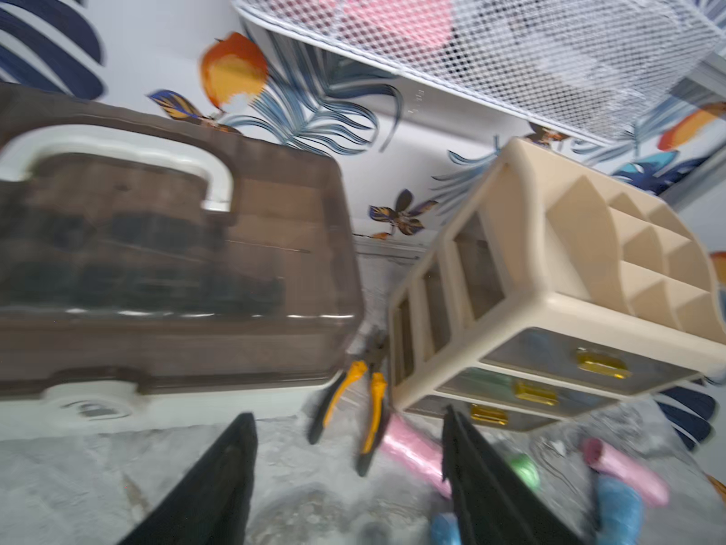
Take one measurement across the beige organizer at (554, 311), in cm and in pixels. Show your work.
Physical size ≈ 28.0 cm
Edge pixels: (497, 160), (578, 415)
Apparent size = √((578 - 497)² + (415 - 160)²) = 268 px
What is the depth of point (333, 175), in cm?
27.8
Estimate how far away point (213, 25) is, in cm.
31.7
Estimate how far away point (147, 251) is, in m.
0.178
